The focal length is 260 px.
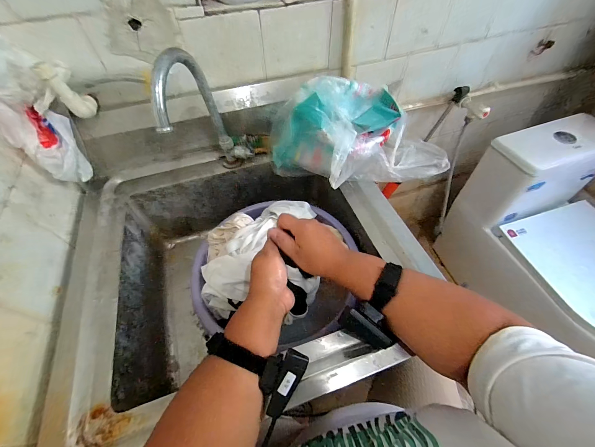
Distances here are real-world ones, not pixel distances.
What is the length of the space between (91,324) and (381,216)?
1.684 ft

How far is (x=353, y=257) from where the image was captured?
36.3 cm

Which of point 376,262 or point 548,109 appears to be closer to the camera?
point 376,262

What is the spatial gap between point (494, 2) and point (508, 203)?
546mm

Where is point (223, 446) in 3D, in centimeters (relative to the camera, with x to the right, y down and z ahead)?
(-7.3, 22.1, 25.6)

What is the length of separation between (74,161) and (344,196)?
0.51m

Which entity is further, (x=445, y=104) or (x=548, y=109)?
(x=548, y=109)

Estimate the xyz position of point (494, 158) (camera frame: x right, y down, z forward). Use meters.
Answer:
(0.609, -0.201, 0.796)

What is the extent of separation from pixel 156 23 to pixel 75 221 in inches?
15.65

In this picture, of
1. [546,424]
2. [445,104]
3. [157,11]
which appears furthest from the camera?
[445,104]

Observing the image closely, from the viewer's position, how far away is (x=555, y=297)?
30.26 inches

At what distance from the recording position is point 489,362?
0.27 meters

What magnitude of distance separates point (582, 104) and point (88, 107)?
4.280ft

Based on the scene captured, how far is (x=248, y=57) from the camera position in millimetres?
541

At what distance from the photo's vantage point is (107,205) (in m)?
0.52

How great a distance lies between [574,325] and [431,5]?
3.132 ft

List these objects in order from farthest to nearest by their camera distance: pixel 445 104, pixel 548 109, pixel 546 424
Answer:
pixel 548 109 > pixel 445 104 > pixel 546 424

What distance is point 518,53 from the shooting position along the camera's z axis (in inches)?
29.68

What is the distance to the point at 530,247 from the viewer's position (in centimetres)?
101.7

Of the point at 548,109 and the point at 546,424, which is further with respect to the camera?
the point at 548,109

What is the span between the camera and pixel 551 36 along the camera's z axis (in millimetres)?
730

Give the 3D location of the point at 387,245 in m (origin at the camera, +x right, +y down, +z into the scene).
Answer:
(0.162, 0.040, 0.463)

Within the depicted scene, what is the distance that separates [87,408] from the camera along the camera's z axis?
0.33 meters
